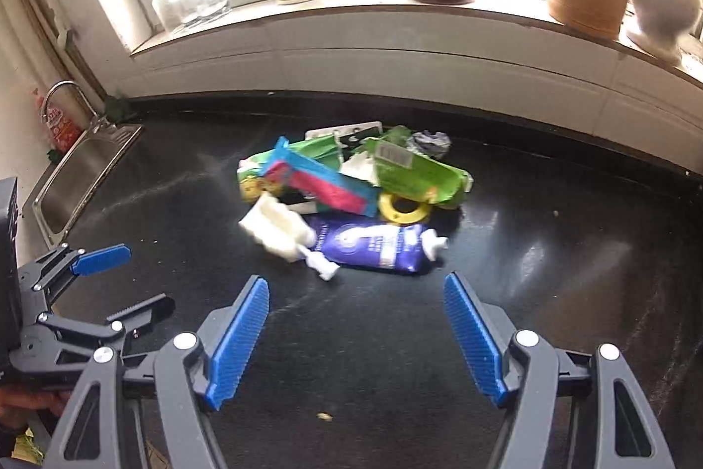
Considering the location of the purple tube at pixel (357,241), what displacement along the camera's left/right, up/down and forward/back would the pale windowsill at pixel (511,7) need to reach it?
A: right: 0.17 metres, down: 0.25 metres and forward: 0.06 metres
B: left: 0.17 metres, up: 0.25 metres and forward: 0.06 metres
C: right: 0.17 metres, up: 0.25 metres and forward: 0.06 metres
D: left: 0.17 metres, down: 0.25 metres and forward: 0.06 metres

D

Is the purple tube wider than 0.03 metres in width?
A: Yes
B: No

A

